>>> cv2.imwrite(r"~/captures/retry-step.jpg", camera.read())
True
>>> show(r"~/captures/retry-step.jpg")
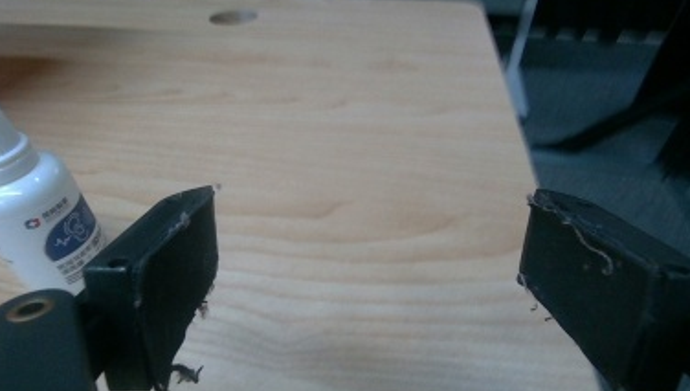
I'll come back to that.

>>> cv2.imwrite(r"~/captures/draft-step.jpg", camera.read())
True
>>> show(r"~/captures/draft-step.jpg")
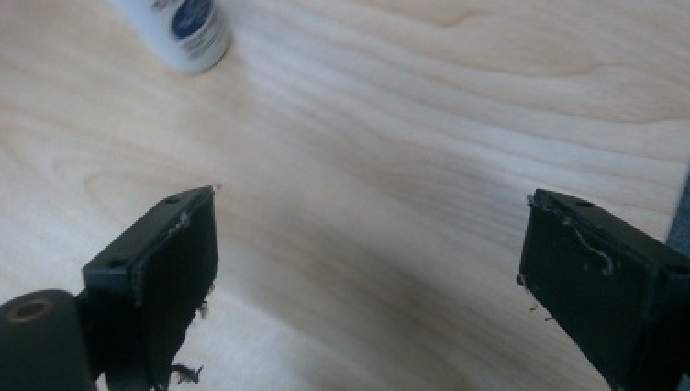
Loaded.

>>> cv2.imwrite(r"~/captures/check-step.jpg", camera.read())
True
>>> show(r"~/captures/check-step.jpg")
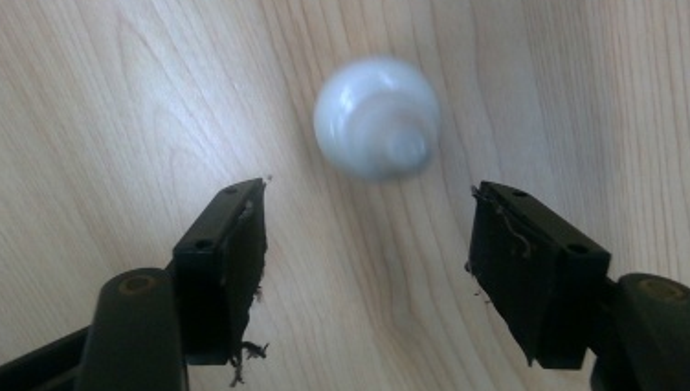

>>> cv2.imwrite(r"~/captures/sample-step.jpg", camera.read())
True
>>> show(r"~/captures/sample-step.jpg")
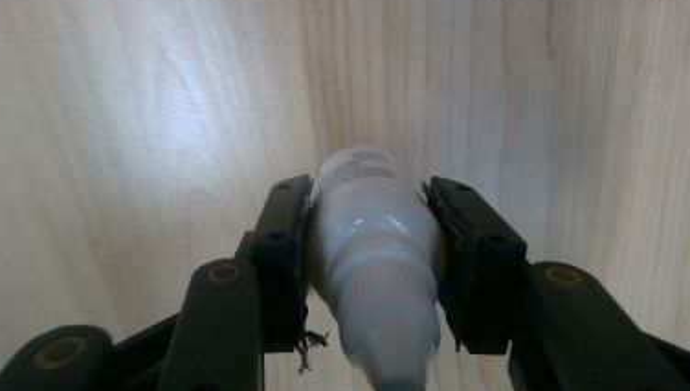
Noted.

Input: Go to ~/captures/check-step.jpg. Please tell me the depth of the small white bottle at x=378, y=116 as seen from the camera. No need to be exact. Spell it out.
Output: fourteen centimetres
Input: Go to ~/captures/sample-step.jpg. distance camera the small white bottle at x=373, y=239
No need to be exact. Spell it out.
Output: eight centimetres
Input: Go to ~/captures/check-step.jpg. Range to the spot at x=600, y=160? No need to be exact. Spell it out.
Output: sixteen centimetres
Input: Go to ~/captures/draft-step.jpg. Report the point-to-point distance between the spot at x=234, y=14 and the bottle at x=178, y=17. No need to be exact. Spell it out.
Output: four centimetres
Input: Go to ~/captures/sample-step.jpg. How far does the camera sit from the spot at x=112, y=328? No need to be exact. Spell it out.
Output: sixteen centimetres
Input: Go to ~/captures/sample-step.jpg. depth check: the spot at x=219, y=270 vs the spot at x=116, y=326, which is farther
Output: the spot at x=116, y=326
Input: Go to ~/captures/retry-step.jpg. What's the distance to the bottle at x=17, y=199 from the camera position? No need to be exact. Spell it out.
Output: twelve centimetres
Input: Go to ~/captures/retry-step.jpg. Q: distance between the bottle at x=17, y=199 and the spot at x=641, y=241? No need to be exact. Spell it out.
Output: sixteen centimetres
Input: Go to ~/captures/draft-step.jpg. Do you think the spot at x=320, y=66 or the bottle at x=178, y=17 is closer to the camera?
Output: the bottle at x=178, y=17
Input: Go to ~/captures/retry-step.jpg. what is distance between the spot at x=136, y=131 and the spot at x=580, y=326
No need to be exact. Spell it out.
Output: twenty-four centimetres
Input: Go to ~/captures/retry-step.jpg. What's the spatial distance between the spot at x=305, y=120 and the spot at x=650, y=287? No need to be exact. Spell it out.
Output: twenty-one centimetres
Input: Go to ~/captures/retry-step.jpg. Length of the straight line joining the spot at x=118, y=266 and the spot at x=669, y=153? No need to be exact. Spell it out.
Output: one hundred forty centimetres
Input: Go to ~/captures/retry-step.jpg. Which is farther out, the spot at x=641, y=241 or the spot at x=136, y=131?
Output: the spot at x=136, y=131
